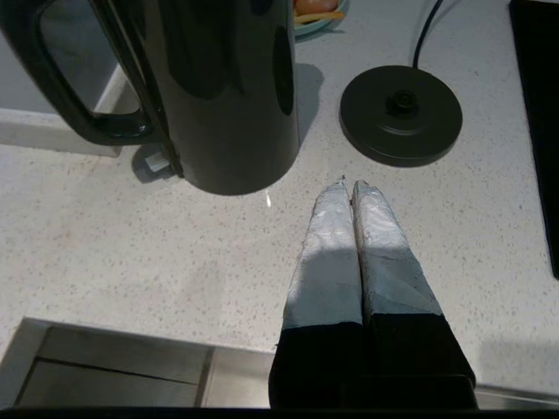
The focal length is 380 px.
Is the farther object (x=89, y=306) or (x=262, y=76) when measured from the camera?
(x=89, y=306)

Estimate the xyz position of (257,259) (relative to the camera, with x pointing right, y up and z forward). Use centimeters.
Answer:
(-1.9, -4.8, 36.7)

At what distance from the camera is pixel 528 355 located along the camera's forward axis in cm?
30.8

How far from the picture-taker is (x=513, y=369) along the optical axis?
30.4 centimetres

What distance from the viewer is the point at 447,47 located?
0.476 m

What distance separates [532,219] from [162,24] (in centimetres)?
37.3

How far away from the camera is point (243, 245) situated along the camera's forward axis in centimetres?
37.5

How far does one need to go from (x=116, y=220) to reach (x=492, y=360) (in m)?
0.379

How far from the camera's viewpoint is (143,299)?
0.358m

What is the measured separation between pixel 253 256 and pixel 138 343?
0.126 m

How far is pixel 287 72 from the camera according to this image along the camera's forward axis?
296 mm

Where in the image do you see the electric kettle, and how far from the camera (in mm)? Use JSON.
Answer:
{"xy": [217, 87], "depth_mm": 265}

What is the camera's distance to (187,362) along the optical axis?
1.116 ft

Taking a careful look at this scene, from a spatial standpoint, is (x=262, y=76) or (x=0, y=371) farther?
(x=0, y=371)

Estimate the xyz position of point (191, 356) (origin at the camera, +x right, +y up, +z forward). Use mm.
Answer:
(-76, -130, 341)

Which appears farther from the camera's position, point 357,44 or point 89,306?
point 357,44

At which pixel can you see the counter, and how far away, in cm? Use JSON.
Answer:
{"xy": [118, 245], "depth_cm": 38.4}

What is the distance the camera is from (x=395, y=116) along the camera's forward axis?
40.7 centimetres

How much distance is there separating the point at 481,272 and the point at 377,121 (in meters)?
0.191
